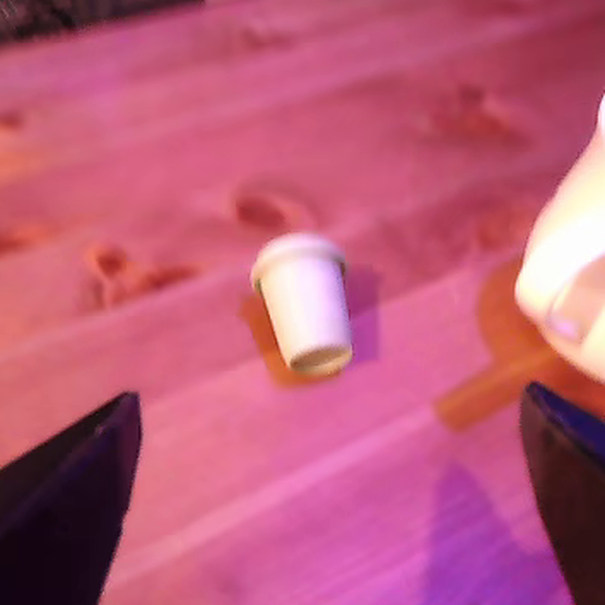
The real width of the coffee capsule is roughly 0.028m.
Measured end to end, the coffee capsule is approximately 0.050m.
The coffee capsule has a depth from the camera of 0.263m.
